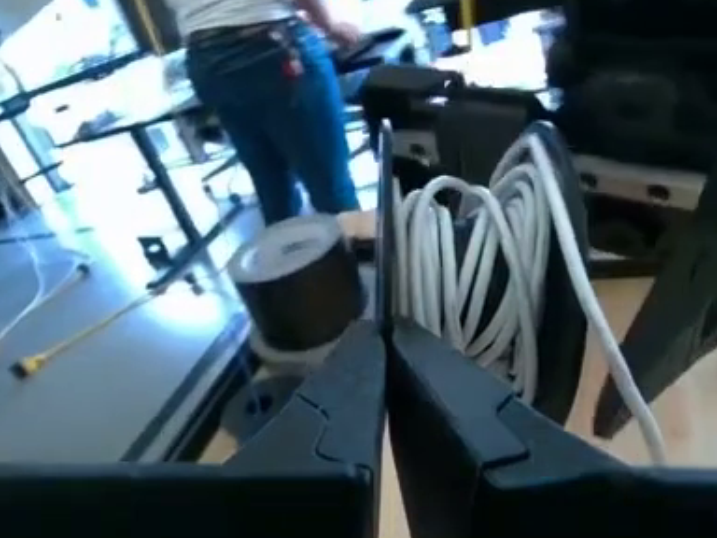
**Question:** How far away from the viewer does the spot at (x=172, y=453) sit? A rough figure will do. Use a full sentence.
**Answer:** The range from the camera to the spot at (x=172, y=453) is 20 in.

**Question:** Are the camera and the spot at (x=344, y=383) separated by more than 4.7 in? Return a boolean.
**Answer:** false

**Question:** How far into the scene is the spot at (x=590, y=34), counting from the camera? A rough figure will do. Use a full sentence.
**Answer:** From the lens, the spot at (x=590, y=34) is about 7 in away.

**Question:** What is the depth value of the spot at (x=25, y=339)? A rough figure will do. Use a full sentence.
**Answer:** The spot at (x=25, y=339) lies at roughly 114 in from the camera.

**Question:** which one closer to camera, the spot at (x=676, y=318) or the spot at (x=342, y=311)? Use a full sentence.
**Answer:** In the comparison between the spot at (x=676, y=318) and the spot at (x=342, y=311), the closer to the camera is the spot at (x=676, y=318).

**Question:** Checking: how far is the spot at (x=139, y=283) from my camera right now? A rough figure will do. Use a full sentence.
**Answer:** From the lens, the spot at (x=139, y=283) is about 119 in away.

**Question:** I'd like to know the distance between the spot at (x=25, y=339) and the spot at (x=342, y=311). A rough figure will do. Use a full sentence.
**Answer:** The vector from the spot at (x=25, y=339) to the spot at (x=342, y=311) has a length of 115 in.

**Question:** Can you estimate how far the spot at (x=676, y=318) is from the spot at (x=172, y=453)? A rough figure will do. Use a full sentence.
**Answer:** The vector from the spot at (x=172, y=453) to the spot at (x=676, y=318) has a length of 17 in.

